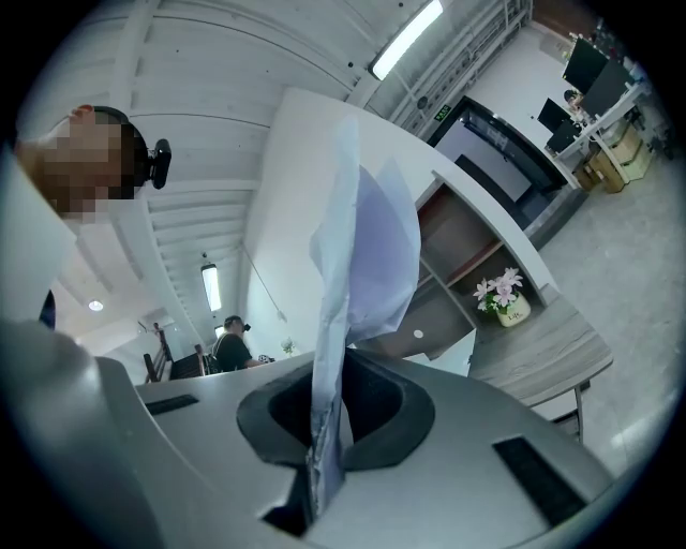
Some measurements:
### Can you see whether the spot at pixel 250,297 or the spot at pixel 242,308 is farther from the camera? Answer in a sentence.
The spot at pixel 242,308 lies farther out.

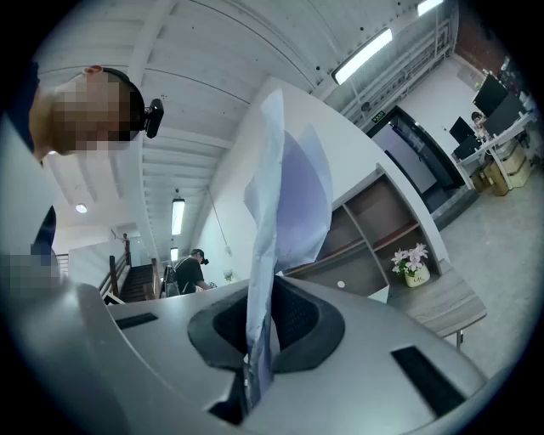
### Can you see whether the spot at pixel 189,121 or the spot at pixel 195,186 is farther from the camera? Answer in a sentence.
The spot at pixel 195,186 lies farther out.

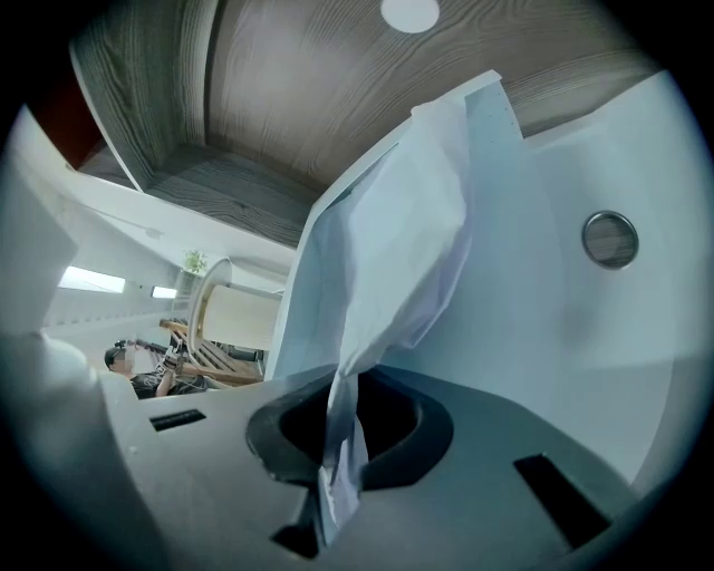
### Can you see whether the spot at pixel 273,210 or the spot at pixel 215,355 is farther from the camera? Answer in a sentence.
The spot at pixel 215,355 lies farther out.

